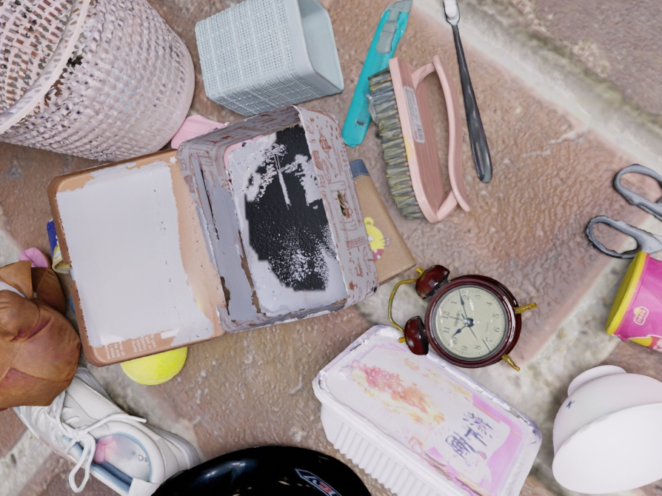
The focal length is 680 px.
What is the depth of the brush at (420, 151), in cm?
60.3
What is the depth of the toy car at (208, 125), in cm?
67.8
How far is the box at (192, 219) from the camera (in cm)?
60.4
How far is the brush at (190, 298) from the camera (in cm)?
67.4
